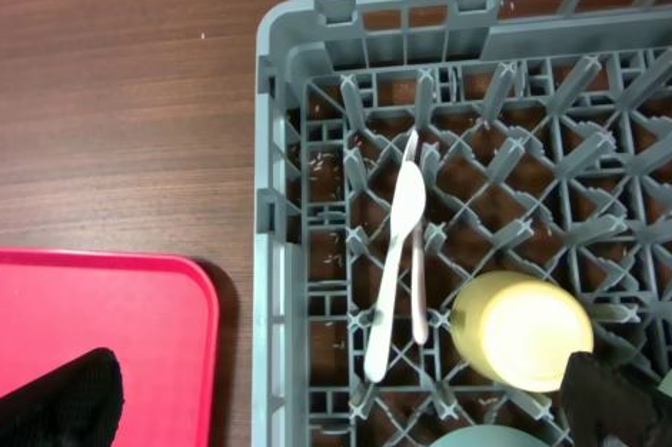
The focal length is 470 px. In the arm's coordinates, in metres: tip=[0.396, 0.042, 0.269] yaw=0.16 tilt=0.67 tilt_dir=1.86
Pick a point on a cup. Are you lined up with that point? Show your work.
Cup: at (519, 319)
Going straight down, the gripper lands at: (378, 332)
Error right in the image: about 0.077 m
Error up in the image: about 0.010 m
Image right, in the arm's axes = (cos(yaw), sin(yaw)) = (cos(0.16), sin(0.16)) = (0.987, 0.159)
Image up, in the arm's axes = (-sin(yaw), cos(yaw)) = (-0.159, 0.987)
Move = error right * image right + error up * image up = 0.077 * (0.987, 0.159) + 0.010 * (-0.159, 0.987) = (0.074, 0.022) m
Goal = tip + move = (0.396, 0.042) + (0.074, 0.022) = (0.470, 0.064) m
Length of the move = sqrt(0.074^2 + 0.022^2) = 0.077 m
Lined up (within 0.02 m)? 0.077 >= 0.02, so no
